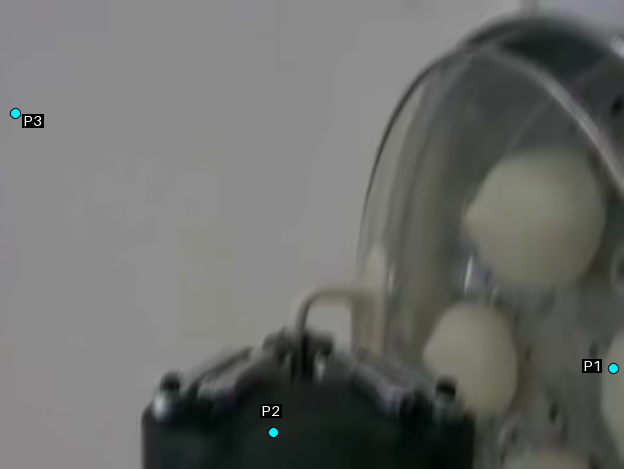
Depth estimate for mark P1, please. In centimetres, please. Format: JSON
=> {"result_cm": 15.3}
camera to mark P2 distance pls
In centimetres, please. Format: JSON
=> {"result_cm": 11.0}
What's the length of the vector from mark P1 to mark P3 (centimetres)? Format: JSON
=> {"result_cm": 57.0}
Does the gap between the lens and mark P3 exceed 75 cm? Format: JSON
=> {"result": false}
